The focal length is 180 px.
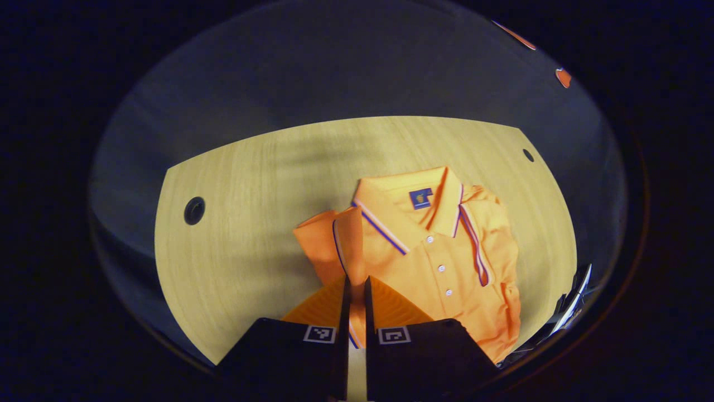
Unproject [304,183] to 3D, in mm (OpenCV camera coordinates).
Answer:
(-78, -35, 257)

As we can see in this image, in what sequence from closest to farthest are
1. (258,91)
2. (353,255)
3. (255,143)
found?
(353,255)
(258,91)
(255,143)

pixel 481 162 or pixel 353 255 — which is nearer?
pixel 353 255

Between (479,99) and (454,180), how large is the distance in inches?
11.14

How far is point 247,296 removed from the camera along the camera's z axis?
0.177 m

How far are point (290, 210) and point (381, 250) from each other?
0.452 feet

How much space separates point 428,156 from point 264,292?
1.187 ft

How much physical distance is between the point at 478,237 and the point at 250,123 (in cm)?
44.5

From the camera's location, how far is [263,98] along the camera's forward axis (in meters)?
0.210

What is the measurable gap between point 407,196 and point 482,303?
0.233 m

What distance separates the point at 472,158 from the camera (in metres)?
0.308

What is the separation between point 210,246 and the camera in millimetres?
200

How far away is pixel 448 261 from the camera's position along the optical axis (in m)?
0.214

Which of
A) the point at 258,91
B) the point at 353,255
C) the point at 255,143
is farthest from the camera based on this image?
the point at 255,143

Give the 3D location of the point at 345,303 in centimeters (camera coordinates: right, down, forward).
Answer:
(-0.7, 7.3, 10.0)

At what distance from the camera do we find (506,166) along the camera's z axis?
311 mm

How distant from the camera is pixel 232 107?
20.0 centimetres

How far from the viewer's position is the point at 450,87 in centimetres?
25.9

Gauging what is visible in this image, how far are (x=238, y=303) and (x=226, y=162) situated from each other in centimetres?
27.9

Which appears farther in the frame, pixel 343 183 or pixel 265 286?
pixel 343 183

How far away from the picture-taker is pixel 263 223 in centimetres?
22.5

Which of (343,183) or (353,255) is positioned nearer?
(353,255)

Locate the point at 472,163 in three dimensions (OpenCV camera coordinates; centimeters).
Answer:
(23.9, -9.6, 30.1)
